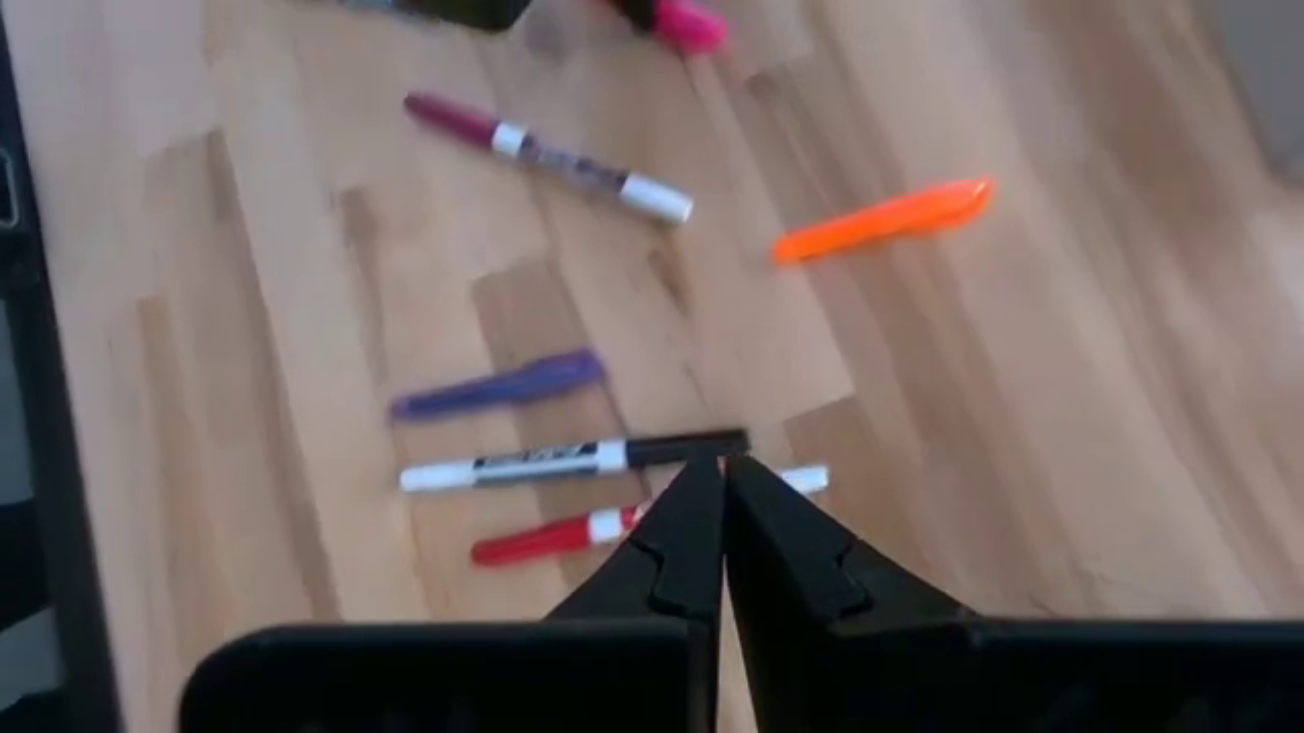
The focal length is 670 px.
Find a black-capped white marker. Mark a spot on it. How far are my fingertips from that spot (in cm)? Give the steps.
Where the fingertips would meet: pixel (726, 481), depth ≈ 10.9 cm
Black-capped white marker: pixel (604, 457), depth ≈ 24.9 cm
Ahead = object depth - fingertip depth = 24.9 - 10.9 = 14.0 cm
Right of the fingertips ≈ -3.2 cm
Down from the fingertips ≈ 1.5 cm
Straight-line distance = √(ahead² + right² + down²) = √(14.0² + (-3.2)² + 1.5²) = 14.4 cm
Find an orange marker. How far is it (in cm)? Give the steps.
Position in the image: (934, 210)
Edges: (775, 249), (991, 195)
Apparent size = √((991 - 775)² + (249 - 195)²) = 223 px
Actual size ≈ 8.7 cm
Distance from the camera = focal length × actual size / apparent size = 670 × 8.7 / 223 = 26.1 cm
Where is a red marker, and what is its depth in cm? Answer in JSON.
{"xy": [492, 133], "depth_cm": 29.0}
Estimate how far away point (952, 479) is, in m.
0.246
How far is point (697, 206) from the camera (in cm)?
27.6
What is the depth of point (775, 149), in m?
0.278
